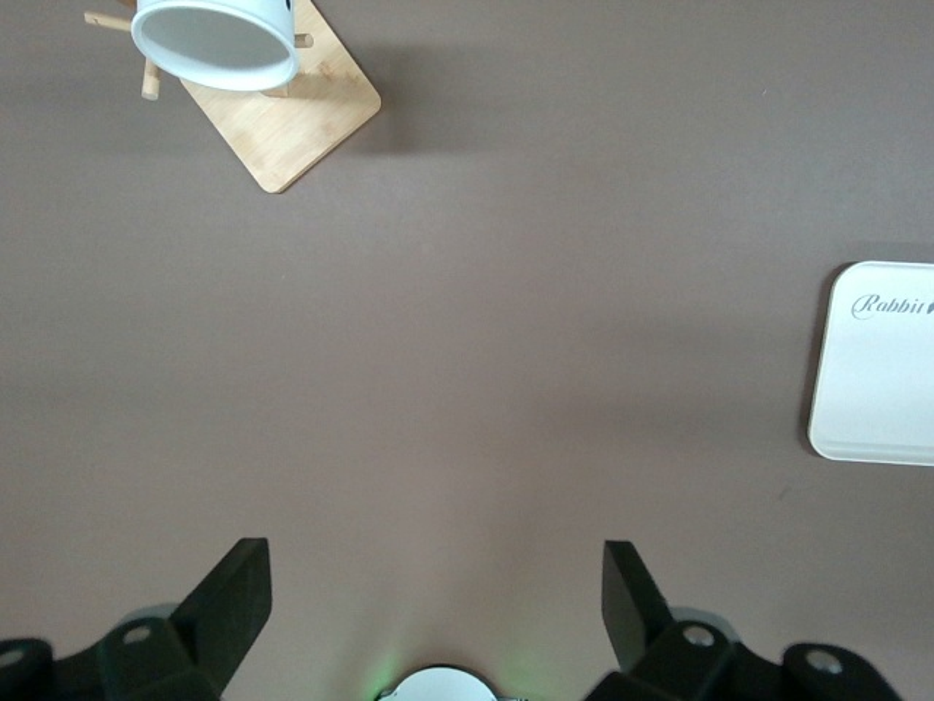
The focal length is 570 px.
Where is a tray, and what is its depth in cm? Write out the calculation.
Location: (883, 367)
Opposite edges: (869, 262), (869, 462)
Span in pixels = 462 - 262 = 200 px
Physical span ≈ 22.4 cm
Depth = focal length × physical span / span in pixels = 570 × 22.4 / 200 = 63.8 cm
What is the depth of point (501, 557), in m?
0.688
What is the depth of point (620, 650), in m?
0.131
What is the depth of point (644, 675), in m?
0.092
